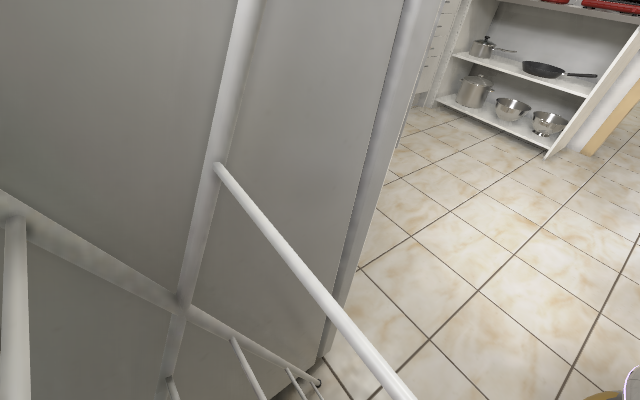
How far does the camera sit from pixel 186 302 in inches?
9.35

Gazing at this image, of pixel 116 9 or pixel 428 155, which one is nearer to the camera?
pixel 116 9

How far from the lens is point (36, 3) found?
0.128m

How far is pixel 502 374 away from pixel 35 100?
1.200 m

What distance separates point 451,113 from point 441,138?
595 mm

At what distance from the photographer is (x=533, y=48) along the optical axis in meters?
2.225

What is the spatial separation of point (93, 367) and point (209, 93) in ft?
0.967

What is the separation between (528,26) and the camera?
2205 millimetres

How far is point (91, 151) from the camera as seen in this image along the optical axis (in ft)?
0.570

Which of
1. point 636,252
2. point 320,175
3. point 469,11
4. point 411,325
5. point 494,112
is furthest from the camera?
point 494,112

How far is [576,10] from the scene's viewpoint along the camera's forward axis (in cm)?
164.7

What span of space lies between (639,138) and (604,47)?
1.290m

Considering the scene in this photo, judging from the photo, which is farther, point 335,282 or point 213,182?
point 335,282

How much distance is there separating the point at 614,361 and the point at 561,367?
21.3 cm

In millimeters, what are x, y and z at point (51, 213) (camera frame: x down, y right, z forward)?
(9, -171, 180)

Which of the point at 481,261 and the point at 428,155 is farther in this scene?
the point at 428,155

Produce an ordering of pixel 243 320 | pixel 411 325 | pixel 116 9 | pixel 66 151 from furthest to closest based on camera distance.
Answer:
pixel 411 325
pixel 243 320
pixel 66 151
pixel 116 9

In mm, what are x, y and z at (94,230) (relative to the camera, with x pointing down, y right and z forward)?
(22, -162, 203)

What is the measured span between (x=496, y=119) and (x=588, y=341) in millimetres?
1800

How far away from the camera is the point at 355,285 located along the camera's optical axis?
107.8 centimetres

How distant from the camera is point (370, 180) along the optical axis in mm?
407

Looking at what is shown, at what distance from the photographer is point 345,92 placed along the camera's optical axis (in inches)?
10.89

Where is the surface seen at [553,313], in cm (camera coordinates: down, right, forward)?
(43.5, 89.4, 107.8)
